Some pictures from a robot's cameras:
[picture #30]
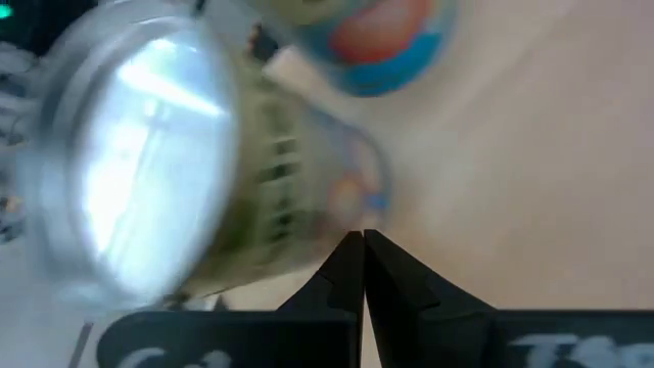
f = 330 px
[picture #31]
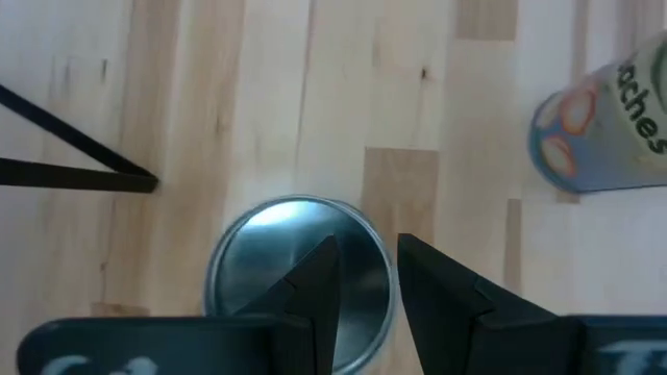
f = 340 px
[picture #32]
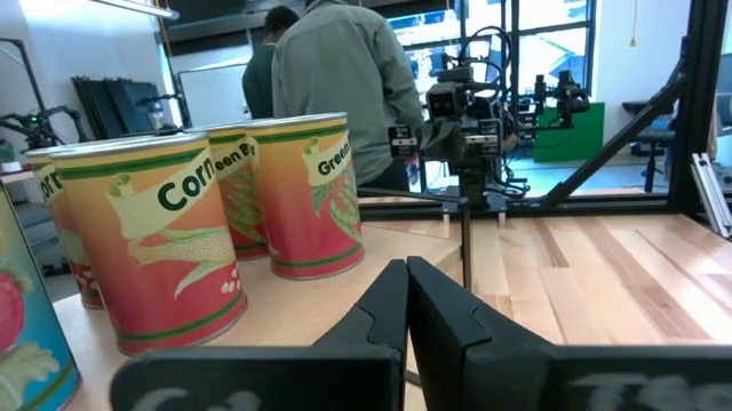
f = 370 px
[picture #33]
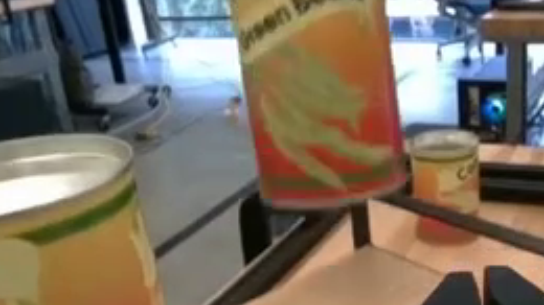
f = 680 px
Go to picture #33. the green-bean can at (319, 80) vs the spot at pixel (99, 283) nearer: The spot at pixel (99, 283)
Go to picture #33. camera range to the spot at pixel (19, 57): 3807 mm
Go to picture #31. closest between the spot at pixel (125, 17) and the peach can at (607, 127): The peach can at (607, 127)
